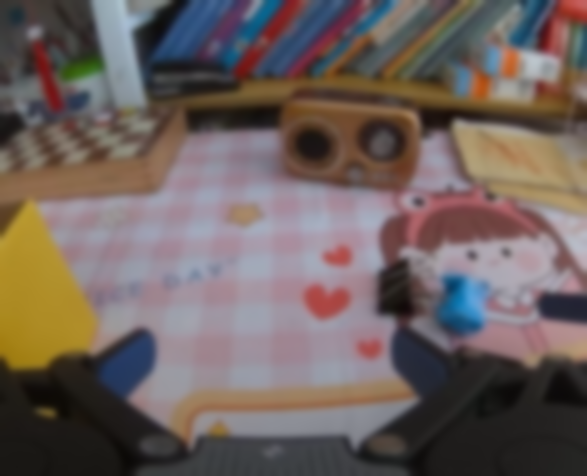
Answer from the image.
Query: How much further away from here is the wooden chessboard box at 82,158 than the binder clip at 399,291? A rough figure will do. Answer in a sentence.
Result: It's 10 cm farther away.
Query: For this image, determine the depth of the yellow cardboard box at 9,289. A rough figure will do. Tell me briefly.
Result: Somewhere near 16 cm.
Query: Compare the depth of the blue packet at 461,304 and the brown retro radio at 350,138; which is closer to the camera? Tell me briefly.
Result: The blue packet, I think.
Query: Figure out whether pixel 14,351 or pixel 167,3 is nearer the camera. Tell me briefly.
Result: pixel 14,351
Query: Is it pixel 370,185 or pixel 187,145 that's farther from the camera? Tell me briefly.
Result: Pixel 187,145.
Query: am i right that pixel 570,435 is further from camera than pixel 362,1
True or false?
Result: false
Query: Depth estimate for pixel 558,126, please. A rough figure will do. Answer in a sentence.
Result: Pixel 558,126 sits about 49 cm away.
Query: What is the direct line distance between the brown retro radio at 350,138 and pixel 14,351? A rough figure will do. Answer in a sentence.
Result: It comes to 32 cm.
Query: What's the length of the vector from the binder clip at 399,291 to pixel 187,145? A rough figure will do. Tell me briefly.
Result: Somewhere around 33 cm.
